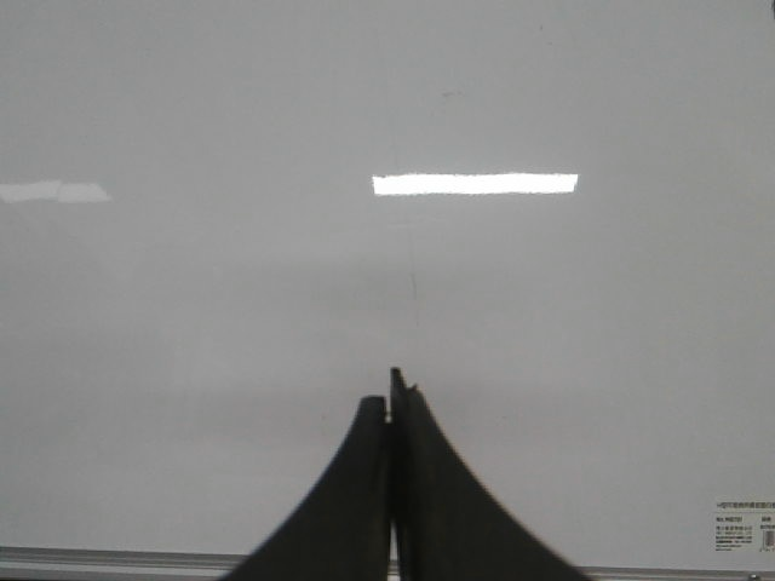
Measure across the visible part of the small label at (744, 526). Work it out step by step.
True span ≈ 2.5 cm
Opposite edges: (744, 502), (744, 551)
Span in pixels = 551 − 502 = 49 px
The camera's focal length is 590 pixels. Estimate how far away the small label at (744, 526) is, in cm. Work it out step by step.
Distance from the camera = focal length × true span / span in pixels = 590 × 2.5 / 49 = 30.1 cm
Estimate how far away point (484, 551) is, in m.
0.065
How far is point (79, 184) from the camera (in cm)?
32.6
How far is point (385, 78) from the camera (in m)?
0.304
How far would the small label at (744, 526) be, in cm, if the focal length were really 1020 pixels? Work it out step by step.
Distance from the camera = focal length × true span / span in pixels = 1020 × 2.5 / 49 = 52.0 cm
